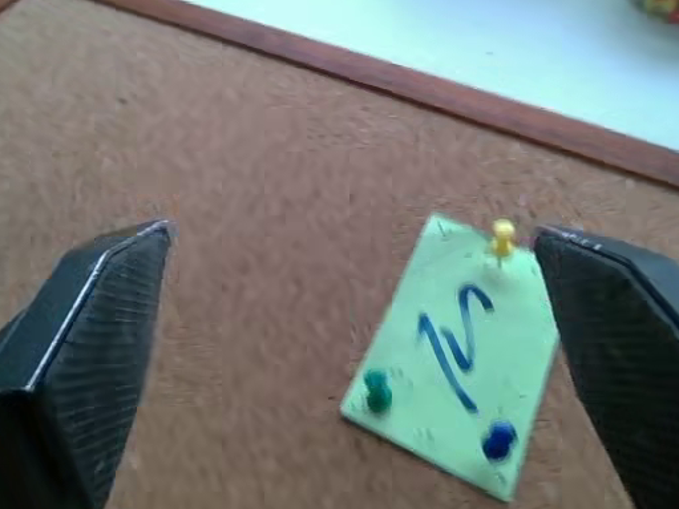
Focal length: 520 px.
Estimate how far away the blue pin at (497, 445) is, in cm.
13.3
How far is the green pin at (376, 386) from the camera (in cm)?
15.4
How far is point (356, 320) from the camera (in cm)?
17.2
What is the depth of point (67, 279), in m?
0.072
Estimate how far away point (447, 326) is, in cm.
16.5
